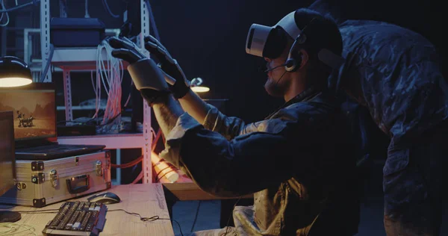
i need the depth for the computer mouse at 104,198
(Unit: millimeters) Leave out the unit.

1853

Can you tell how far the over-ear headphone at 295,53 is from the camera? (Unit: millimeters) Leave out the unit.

1497

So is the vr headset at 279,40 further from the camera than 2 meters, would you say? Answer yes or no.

No.

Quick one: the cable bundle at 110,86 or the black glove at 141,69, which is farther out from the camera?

cable bundle

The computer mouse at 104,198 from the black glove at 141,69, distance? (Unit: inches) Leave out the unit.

26.6

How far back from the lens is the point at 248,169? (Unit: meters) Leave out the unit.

1.270

